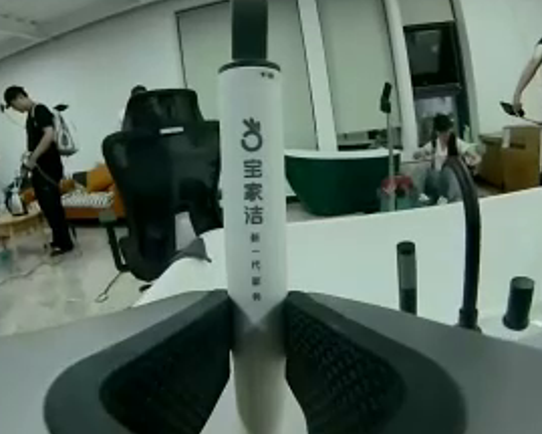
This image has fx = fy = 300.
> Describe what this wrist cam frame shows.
A gripper holds a white handle with Chinese lettering in a bright room with a black office chair, a dark green tub, an orange-cushioned sofa and several people in the background.
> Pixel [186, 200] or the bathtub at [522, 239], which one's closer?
The bathtub at [522, 239].
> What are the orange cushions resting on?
They're on the sofa at the left, behind the person in black.
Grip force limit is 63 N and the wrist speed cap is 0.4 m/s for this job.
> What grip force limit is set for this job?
The grip force limit is 63 N.
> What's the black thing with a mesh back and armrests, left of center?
It's an office chair.
